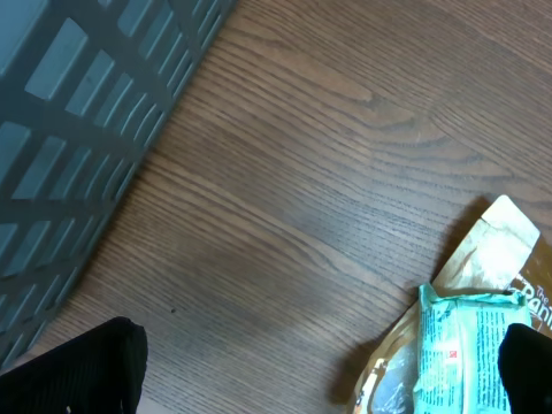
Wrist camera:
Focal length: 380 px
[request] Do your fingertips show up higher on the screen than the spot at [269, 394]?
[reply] yes
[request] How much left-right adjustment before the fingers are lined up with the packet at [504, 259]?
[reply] right by 13.2 cm
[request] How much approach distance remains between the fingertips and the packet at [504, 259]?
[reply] about 15.3 cm
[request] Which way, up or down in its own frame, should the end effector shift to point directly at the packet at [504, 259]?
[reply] down
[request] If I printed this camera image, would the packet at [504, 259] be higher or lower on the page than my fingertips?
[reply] higher
